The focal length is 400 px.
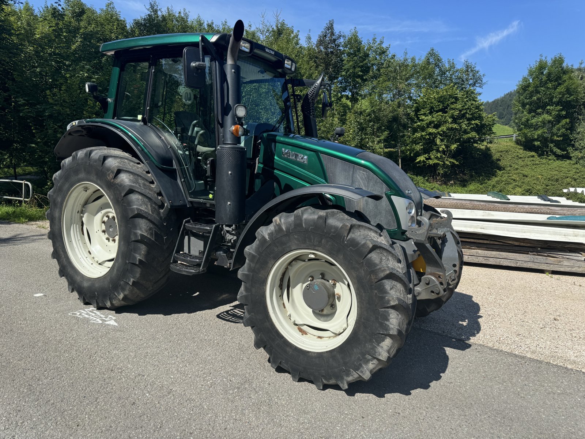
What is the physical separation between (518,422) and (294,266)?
1819 millimetres

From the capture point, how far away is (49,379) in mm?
2859

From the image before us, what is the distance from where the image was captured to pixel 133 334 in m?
3.63

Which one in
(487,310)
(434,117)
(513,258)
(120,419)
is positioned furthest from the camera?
(434,117)

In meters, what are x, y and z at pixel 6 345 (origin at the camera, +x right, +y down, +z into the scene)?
(-2.37, 1.04, 3.33)

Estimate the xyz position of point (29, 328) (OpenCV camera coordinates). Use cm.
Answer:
(-240, 99, 366)

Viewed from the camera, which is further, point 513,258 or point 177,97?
point 513,258

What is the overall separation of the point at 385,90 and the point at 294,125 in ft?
101

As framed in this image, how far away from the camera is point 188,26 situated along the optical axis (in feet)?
127

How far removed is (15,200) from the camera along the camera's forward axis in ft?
38.0

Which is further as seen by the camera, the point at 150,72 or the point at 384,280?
the point at 150,72

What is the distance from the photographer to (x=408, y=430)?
246 cm

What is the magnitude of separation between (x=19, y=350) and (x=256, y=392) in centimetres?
200

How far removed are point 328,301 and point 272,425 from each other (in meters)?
0.95

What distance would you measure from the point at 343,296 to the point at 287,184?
1.23 metres

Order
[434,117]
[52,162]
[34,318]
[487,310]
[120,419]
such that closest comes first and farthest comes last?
[120,419] → [34,318] → [487,310] → [52,162] → [434,117]

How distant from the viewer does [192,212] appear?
425cm

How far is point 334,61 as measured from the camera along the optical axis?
37.9m

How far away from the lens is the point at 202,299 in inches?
182

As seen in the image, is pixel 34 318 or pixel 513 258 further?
pixel 513 258

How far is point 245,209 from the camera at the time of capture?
3.76 metres

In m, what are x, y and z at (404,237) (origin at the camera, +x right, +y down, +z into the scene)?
(0.89, 0.14, 3.20)

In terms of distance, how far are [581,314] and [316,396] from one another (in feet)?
12.1
